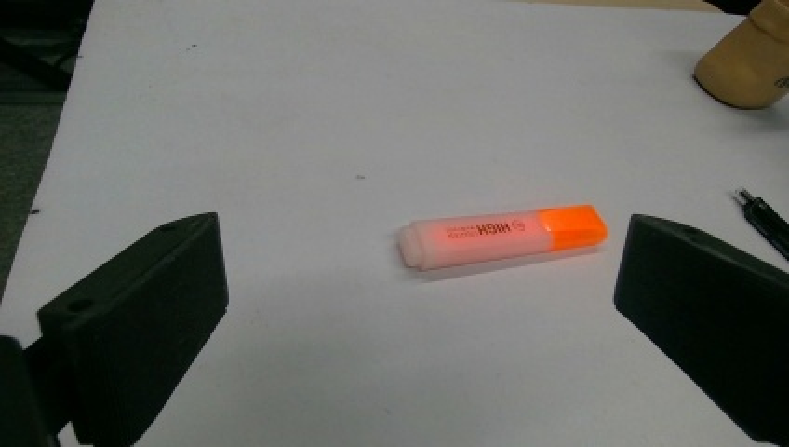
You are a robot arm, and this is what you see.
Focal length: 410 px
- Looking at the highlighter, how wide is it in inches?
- 1in
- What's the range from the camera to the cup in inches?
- 14in
